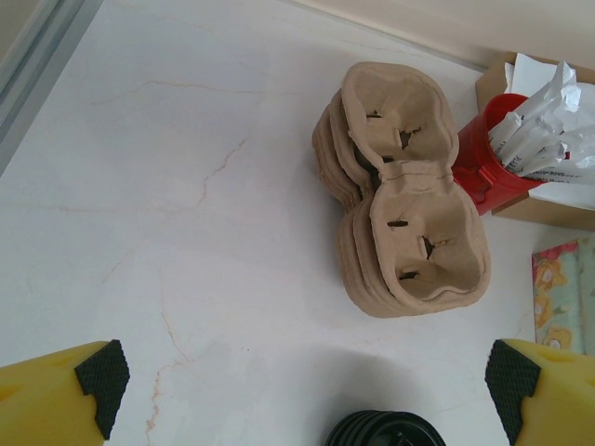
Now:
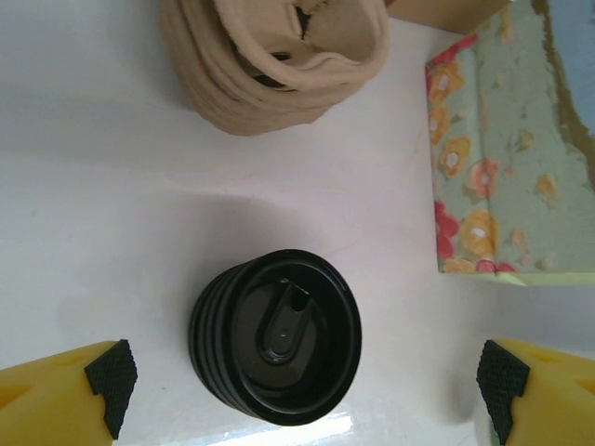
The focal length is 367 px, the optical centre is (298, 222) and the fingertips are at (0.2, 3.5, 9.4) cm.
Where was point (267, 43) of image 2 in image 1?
[404, 264]
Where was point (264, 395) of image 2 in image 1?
out of view
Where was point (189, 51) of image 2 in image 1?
[355, 271]
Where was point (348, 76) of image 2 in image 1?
[458, 303]
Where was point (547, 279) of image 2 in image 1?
out of view
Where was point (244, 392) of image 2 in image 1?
out of view
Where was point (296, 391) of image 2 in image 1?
out of view
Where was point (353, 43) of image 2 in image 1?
[464, 271]
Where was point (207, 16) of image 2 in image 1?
[372, 261]
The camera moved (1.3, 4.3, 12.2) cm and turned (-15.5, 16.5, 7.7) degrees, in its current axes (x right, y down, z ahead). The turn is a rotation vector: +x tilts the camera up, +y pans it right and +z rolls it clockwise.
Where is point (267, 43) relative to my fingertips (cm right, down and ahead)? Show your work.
In image 1: (404, 264)
Lens distortion: small
With the camera's turn undone = (404, 264) rotated by (15.5, -16.5, -7.7) degrees = (294, 157)
Parallax in y = 157 - 43 = 114 px
Pixels from centre = 157 - 222 = -65 px
Depth = (focal length * move down - pixels from centre * move ahead) / parallax = (367 * 4.3 - (-65) * 12.2) / 114 = (1578.1 - (-793)) / 114 = 2371.1 / 114 = 20.8 cm
Right of the camera ~ -1.8 cm
Down from the camera ~ -10.3 cm
Offset = (right, down, depth) - fingertips = (-1.8, -10.3, 20.8) - (0.2, 3.5, 9.4) = (-2.0, -13.8, 11.4) cm
Between the fingers? no
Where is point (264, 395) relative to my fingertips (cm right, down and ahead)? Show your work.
In image 1: out of view, so can't triangulate
Estimated depth ~ 19.4 cm
Right of the camera = (x - centre x) * depth / focal length = (264 - 298) * 19.4 / 367 = -1.8 cm
Down from the camera = (y - centre y) * depth / focal length = (395 - 222) * 19.4 / 367 = 9.1 cm
Offset = (right, down, depth) - fingertips = (-1.8, 9.1, 19.4) - (0.2, 3.5, 9.4) = (-2.0, 5.6, 10.0) cm
Between the fingers? no
